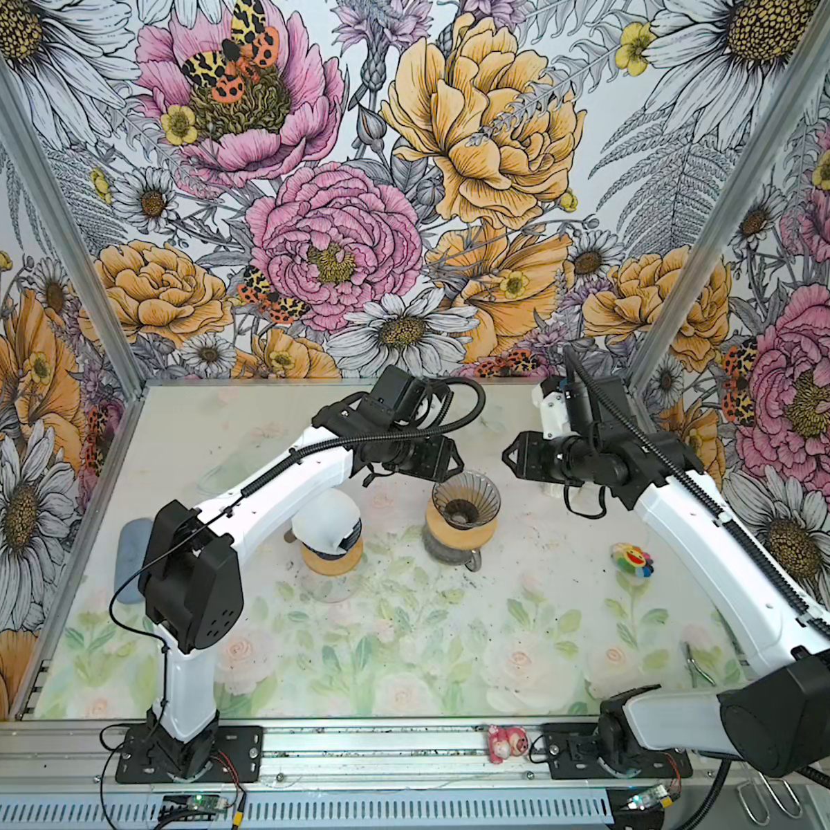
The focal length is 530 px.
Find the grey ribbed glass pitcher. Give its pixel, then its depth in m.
(442, 552), 0.926 m
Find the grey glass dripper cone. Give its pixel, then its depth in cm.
(470, 500), 89.5 cm
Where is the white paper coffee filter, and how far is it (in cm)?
(334, 514), 80.7 cm
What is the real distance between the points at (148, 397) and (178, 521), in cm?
81.0
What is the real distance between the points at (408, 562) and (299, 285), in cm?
59.1
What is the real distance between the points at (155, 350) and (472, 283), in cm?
72.4
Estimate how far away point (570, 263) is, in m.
1.044
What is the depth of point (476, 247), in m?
1.022
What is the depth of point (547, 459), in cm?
69.1
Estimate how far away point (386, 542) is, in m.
0.977
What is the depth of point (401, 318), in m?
1.147
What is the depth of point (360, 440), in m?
0.597
